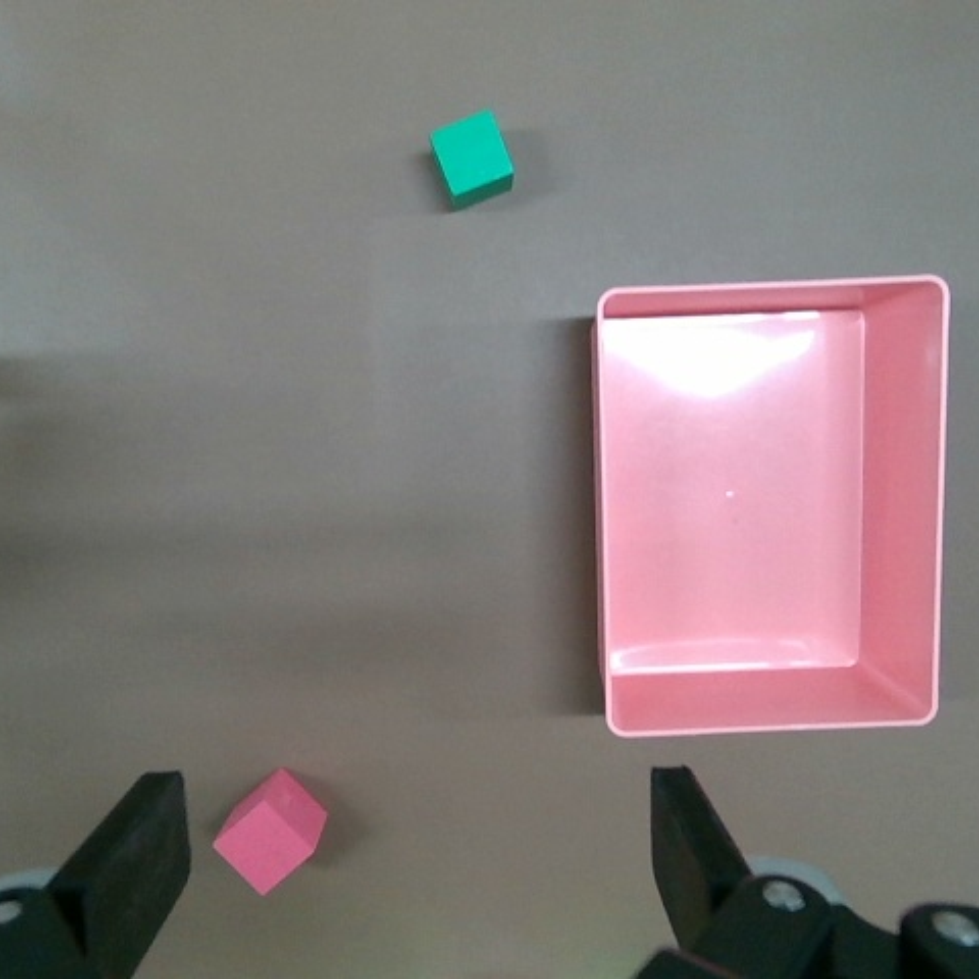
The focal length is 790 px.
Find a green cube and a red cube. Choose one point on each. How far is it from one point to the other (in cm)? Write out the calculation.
Green cube: pixel (474, 156), depth: about 57.8 cm
Red cube: pixel (268, 831), depth: about 62.8 cm
Gap across the image: about 54.4 cm
Depth gap = 62.8 - 57.8 = 5.0 cm
Total distance = sqrt(gap across the image^2 + depth gap^2) = sqrt(54.4^2 + 5.0^2) = 54.6 cm
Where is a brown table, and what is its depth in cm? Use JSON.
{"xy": [180, 449], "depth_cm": 65.6}
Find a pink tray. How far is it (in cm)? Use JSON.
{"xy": [904, 492], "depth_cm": 59.7}
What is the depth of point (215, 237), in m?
0.634
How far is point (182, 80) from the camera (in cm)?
61.9
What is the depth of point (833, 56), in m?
0.610
